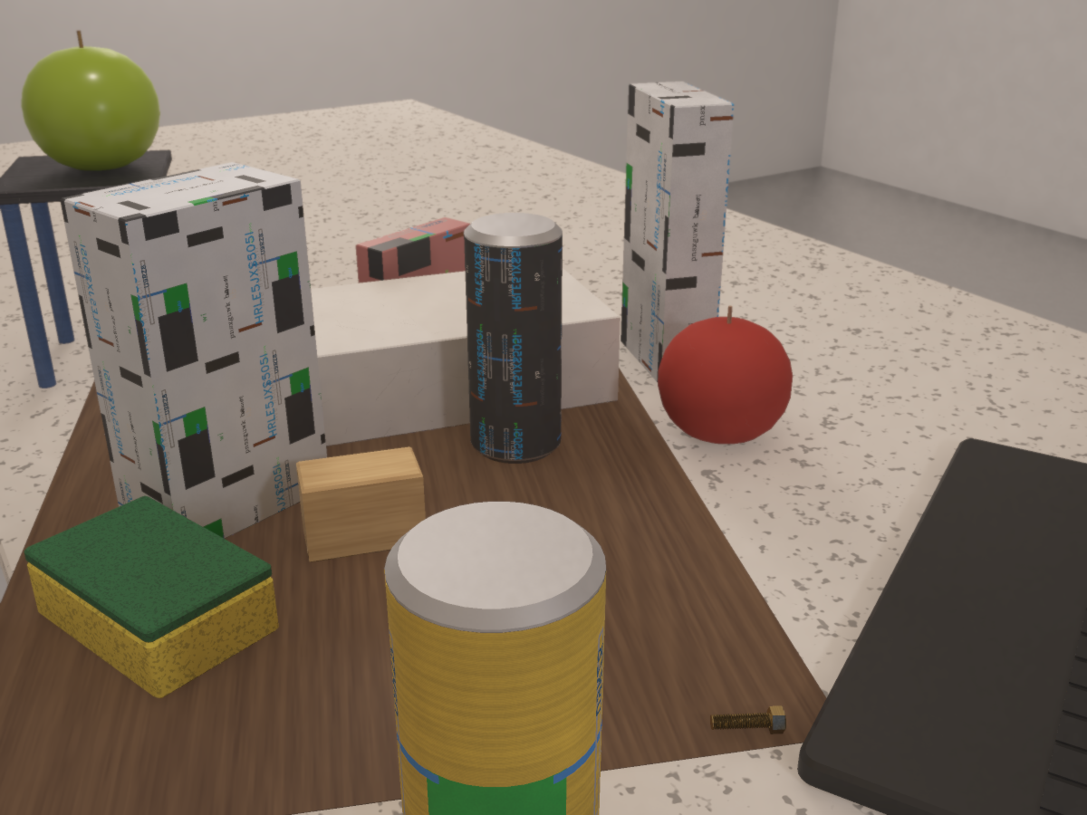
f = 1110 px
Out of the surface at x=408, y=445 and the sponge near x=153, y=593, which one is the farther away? The surface at x=408, y=445
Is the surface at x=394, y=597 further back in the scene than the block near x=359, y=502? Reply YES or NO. NO
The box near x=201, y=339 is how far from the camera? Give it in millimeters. 518 mm
